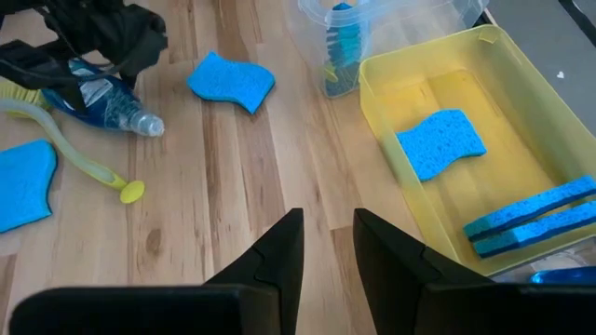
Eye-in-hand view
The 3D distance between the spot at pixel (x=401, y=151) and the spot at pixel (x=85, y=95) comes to 38.7 cm.
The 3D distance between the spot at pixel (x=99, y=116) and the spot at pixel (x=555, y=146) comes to 54.6 cm.
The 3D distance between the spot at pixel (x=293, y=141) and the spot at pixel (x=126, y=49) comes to 20.7 cm.
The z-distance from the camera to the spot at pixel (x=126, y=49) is 31.1 cm.
